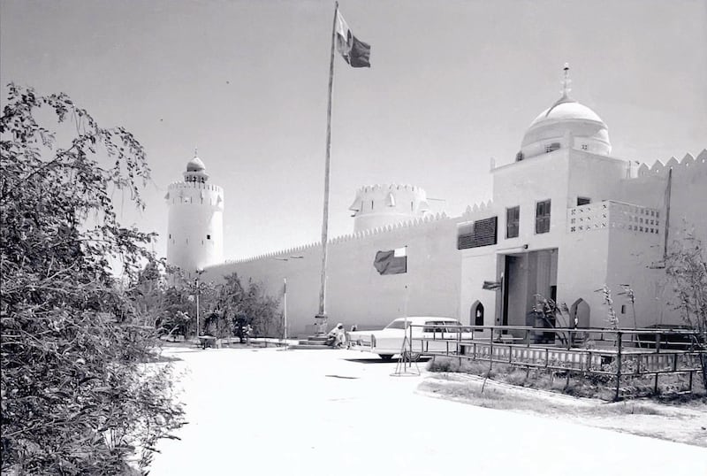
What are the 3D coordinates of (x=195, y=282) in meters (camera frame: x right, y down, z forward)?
(-1.41, 0.40, 5.00)

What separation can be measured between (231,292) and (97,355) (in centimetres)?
2926

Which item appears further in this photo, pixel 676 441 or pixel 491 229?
pixel 491 229

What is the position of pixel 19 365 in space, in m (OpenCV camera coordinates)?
(-1.68, 0.64, 2.82)

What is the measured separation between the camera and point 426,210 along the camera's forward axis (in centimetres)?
3425

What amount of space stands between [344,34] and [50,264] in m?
20.9

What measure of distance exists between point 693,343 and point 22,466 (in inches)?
382

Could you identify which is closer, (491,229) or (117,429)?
(117,429)

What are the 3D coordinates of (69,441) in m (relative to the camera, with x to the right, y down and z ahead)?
(-1.49, 1.07, 2.94)

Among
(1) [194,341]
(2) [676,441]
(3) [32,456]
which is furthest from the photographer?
(1) [194,341]

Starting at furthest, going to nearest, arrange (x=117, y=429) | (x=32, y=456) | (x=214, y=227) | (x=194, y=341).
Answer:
(x=214, y=227) → (x=194, y=341) → (x=117, y=429) → (x=32, y=456)

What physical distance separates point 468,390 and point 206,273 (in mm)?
35196

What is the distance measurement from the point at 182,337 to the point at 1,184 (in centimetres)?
2637

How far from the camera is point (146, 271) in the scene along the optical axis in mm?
3689

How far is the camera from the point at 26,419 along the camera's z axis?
280 cm

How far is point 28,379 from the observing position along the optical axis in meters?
2.78

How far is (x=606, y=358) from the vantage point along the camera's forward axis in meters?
9.47

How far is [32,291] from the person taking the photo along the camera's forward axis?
9.07 ft

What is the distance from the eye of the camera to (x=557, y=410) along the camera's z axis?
7211 millimetres

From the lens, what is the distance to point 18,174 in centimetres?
306

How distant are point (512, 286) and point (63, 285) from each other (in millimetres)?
16672

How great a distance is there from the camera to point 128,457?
4.46m

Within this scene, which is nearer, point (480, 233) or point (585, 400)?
point (585, 400)
